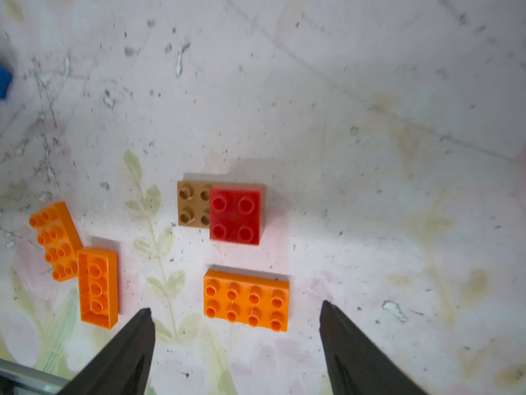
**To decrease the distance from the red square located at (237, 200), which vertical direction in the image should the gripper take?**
up

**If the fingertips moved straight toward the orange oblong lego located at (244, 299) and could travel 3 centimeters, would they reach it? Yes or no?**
No.

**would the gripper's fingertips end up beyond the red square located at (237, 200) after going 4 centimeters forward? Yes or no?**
No.

